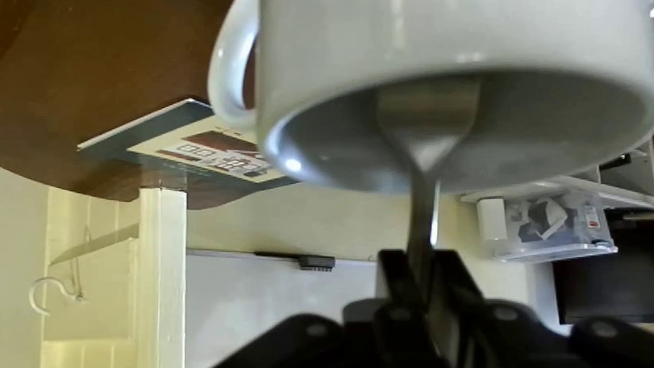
The fork at (423, 207) or point (259, 267): which one is farther away from the camera? -> point (259, 267)
Say which is more distant from the camera: the cup at (459, 14) or point (127, 184). -> point (127, 184)
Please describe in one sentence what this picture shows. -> A robotic gripper holds a metal fork whose head is inside a white mug, with a brown tabletop, a book-like item and a room visible in an upside-down view.
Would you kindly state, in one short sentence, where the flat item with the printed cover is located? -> It is lying on the brown tabletop.
Quick one: depth of point (503, 244)? (in meters) -> 2.67 m
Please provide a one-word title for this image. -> Mug
For the log: distance between the cup at (459, 14) and the fork at (423, 207)? (in meters) -> 0.07 m
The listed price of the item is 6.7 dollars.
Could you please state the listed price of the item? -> 6.7 dollars
